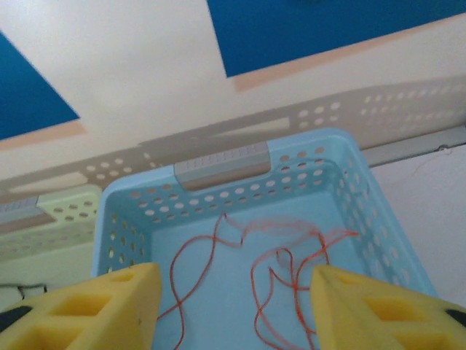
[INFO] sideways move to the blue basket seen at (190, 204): Left by 4 centimeters.
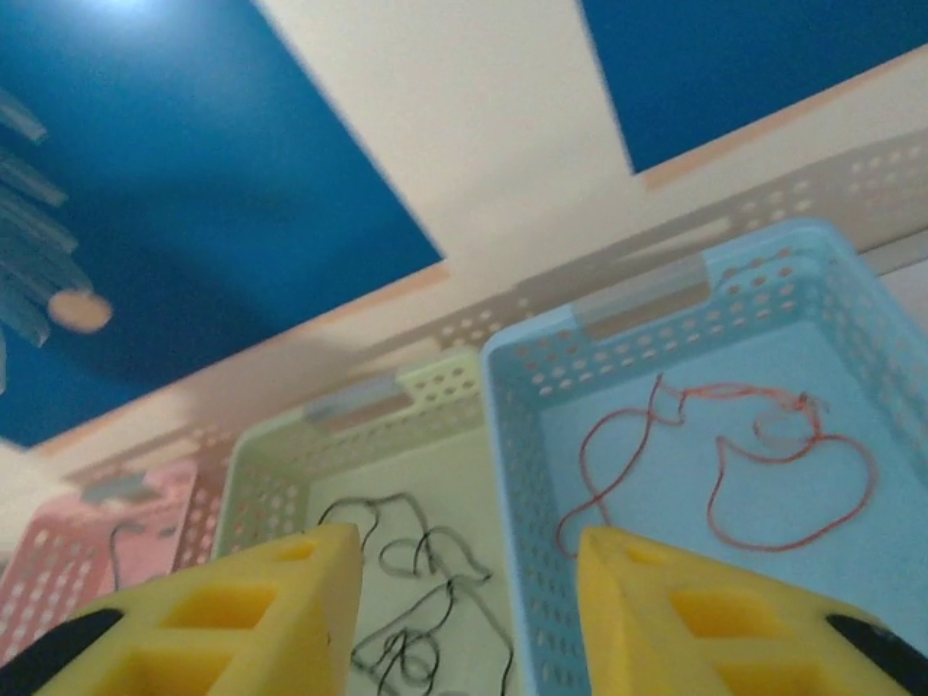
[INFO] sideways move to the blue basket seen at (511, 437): Right by 3 centimeters.
